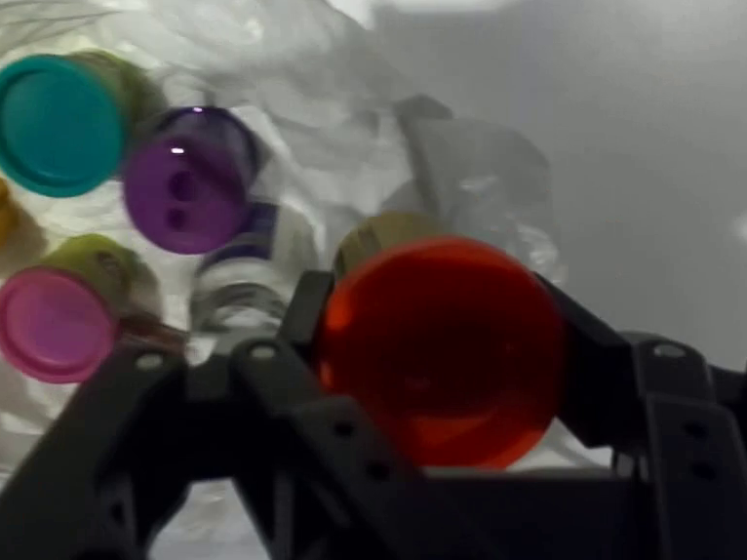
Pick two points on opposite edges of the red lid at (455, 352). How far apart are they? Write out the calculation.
Physical span ≈ 5.3 cm
Edge pixels: (357, 268), (544, 429)
Span in the image = √((544 − 357)² + (429 − 268)²) = 247 px
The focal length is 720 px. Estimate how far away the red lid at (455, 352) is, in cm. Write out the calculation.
Depth = focal length × physical span / span in the image = 720 × 5.3 / 247 = 15.4 cm
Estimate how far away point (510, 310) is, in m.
0.149
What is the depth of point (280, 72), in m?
0.245
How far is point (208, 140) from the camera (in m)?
0.257
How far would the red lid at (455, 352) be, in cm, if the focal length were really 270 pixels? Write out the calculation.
Depth = focal length × physical span / span in the image = 270 × 5.3 / 247 = 5.8 cm
